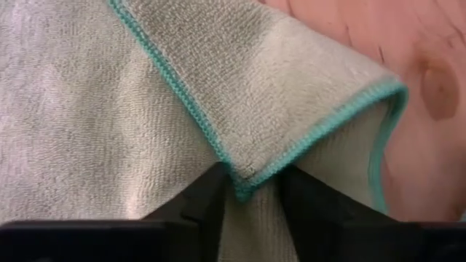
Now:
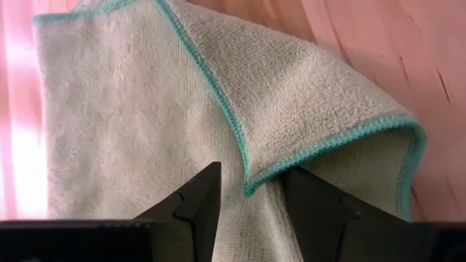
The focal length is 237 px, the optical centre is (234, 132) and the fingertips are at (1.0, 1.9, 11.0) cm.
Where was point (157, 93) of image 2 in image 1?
[79, 45]
